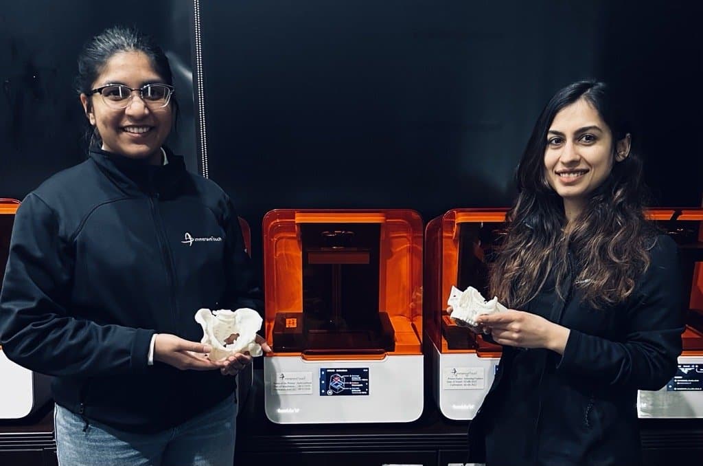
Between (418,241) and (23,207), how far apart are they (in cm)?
93

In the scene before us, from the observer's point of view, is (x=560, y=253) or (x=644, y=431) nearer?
(x=560, y=253)

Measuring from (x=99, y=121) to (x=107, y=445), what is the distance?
0.59 metres

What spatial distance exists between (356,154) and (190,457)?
0.96m

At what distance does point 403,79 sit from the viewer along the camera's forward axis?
5.56 feet

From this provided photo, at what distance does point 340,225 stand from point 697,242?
0.92m

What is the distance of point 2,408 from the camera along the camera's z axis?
138 centimetres

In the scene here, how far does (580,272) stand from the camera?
1046 mm

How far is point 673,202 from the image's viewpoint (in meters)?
1.76

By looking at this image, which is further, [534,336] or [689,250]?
[689,250]

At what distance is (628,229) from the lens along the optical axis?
1.04 meters

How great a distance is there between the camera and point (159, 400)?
1057mm

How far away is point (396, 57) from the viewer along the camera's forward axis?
1.68 m

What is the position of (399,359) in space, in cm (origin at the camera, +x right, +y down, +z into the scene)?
(12, 31, 139)

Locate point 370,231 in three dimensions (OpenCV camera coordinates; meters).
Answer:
(0.05, 0.00, 1.48)

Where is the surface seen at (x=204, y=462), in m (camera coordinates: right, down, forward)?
(-0.29, 0.45, 1.12)

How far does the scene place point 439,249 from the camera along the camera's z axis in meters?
1.51

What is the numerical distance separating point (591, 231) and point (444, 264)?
0.50 metres

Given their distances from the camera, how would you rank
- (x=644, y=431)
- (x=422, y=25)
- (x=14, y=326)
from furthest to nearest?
1. (x=422, y=25)
2. (x=644, y=431)
3. (x=14, y=326)

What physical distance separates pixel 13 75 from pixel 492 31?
1413mm

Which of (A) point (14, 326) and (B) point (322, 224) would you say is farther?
(B) point (322, 224)

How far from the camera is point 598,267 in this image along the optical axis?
3.36 feet

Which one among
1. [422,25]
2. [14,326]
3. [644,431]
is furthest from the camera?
[422,25]
